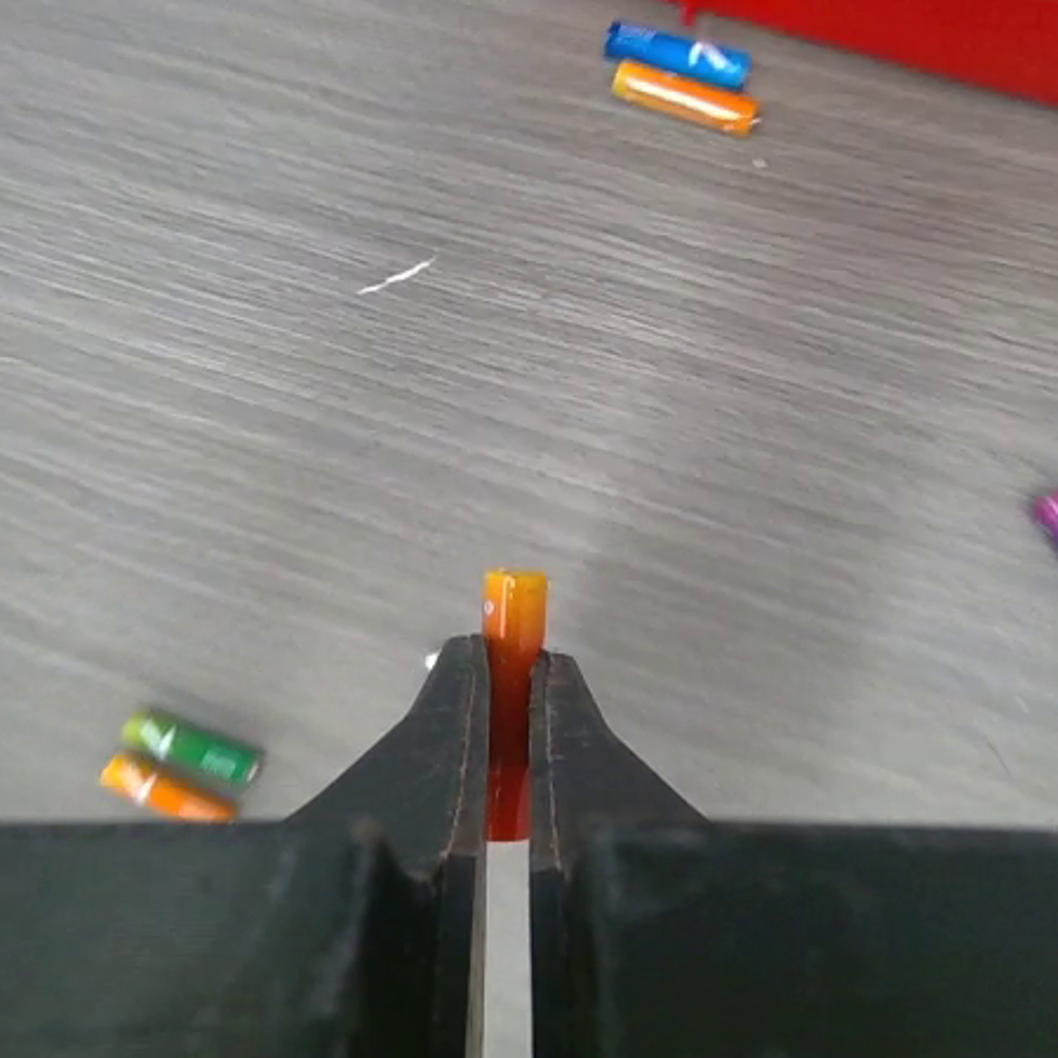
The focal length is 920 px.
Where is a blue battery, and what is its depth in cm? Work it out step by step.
Location: (706, 62)
Edges: (608, 37), (749, 74)
Apparent size = sqrt((749 - 608)**2 + (74 - 37)**2) = 146 px
Real size ~ 4.2 cm
Depth = focal length * real size / apparent size = 920 * 4.2 / 146 = 26.5 cm
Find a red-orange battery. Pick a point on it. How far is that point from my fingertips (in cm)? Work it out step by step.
Where the fingertips would meet: pixel (512, 672), depth ~ 14.9 cm
Red-orange battery: pixel (732, 114), depth ~ 25.8 cm
Forward = object depth - fingertip depth = 25.8 - 14.9 = 10.9 cm
Right of the fingertips ~ 6.0 cm
Down from the fingertips ~ -14.4 cm
Total distance = sqrt(forward**2 + right**2 + down**2) = sqrt(10.9**2 + 6.0**2 + (-14.4)**2) = 19.0 cm
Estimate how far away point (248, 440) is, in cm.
28.5
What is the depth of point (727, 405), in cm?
26.0
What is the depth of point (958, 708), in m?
0.244
